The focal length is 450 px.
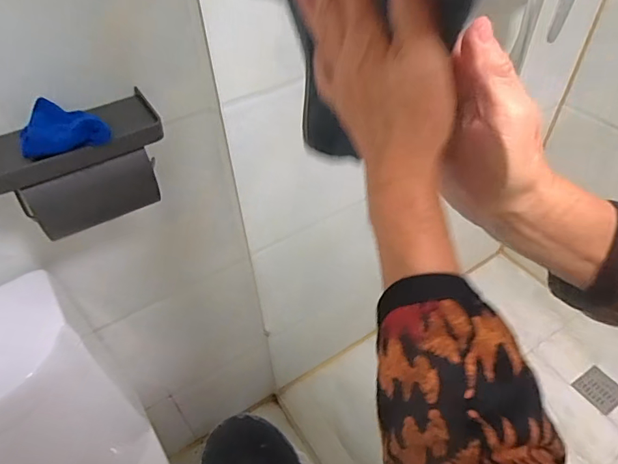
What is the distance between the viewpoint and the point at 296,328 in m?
1.029

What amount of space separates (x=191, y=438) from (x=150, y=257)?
58.7 centimetres

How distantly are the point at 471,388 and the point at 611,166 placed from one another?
3.499 ft

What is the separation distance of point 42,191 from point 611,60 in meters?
1.089

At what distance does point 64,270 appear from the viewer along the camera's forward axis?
0.601 metres

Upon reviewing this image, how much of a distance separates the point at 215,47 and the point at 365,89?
0.378 m

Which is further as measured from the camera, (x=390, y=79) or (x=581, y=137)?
(x=581, y=137)

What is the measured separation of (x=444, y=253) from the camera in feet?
0.749

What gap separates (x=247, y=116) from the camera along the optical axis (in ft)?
2.076

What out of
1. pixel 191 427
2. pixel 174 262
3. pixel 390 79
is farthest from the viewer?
pixel 191 427

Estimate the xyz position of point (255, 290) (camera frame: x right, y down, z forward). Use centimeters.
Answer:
(-10.5, 11.6, 88.6)

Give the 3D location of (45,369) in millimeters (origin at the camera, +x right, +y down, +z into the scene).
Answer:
(-306, 159, 523)

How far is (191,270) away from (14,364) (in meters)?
0.294

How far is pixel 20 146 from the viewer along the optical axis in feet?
1.436

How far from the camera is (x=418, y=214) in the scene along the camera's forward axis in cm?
23.0

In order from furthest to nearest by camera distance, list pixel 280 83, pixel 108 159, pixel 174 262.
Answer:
1. pixel 174 262
2. pixel 280 83
3. pixel 108 159

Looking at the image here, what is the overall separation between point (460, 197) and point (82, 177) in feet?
1.207

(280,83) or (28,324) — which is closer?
(28,324)

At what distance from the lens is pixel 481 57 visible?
223 mm

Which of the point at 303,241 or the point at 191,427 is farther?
the point at 191,427

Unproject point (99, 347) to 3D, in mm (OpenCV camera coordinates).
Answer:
(-338, 187, 726)

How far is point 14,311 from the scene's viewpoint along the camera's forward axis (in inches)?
21.29

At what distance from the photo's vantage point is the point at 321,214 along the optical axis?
84.8cm
